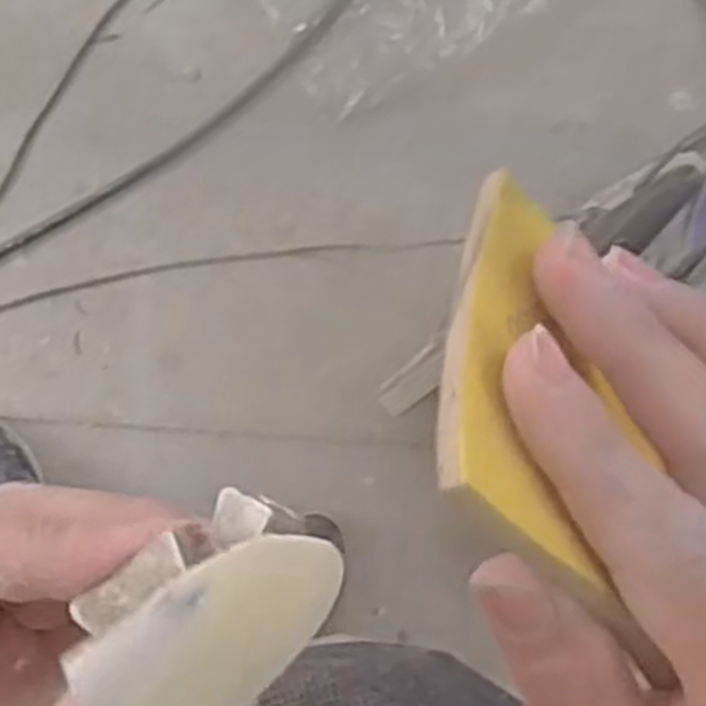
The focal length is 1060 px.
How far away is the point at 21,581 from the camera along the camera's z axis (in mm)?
183

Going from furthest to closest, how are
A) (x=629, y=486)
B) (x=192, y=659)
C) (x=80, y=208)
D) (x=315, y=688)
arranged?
1. (x=80, y=208)
2. (x=315, y=688)
3. (x=629, y=486)
4. (x=192, y=659)

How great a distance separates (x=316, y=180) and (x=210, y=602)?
124.3 cm

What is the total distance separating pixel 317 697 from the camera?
0.46 m

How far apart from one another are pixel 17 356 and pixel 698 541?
3.977 feet

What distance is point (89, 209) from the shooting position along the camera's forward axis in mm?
1307

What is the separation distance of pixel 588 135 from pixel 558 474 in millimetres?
1238

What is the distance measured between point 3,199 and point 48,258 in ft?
0.30

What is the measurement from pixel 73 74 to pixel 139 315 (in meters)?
0.31

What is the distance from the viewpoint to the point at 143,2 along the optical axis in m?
1.34

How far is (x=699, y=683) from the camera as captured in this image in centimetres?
19.6

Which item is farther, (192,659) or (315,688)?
(315,688)

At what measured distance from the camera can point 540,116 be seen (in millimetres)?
1366

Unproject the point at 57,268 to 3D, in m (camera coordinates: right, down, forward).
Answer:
(-0.368, -0.105, 1.301)

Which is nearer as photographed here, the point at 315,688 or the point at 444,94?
the point at 315,688

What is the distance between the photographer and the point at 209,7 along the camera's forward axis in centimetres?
134.8

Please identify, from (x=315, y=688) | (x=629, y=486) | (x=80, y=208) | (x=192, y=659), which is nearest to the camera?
(x=192, y=659)

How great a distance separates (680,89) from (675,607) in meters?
1.30

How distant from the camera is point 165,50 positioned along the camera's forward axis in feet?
4.37

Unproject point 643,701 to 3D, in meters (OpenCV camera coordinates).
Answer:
(0.059, 0.071, 0.214)

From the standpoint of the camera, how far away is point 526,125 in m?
1.37

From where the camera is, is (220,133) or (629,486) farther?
(220,133)

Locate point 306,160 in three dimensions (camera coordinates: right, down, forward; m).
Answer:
(-0.061, -0.247, 1.375)
